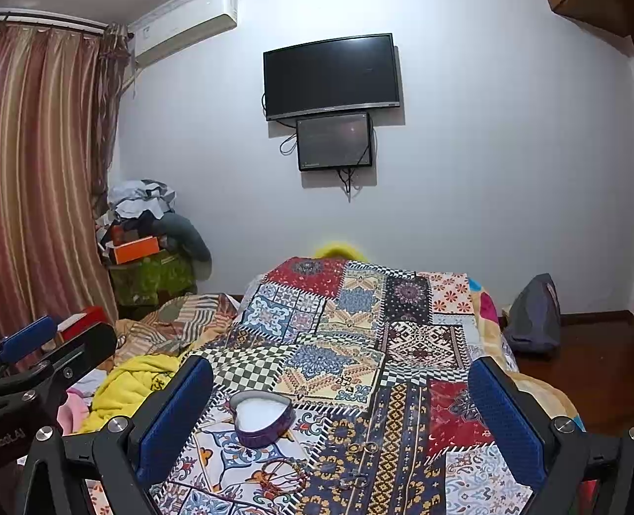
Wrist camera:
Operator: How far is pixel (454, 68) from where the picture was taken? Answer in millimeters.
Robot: Around 1279 mm
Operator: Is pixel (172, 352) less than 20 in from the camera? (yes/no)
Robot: No
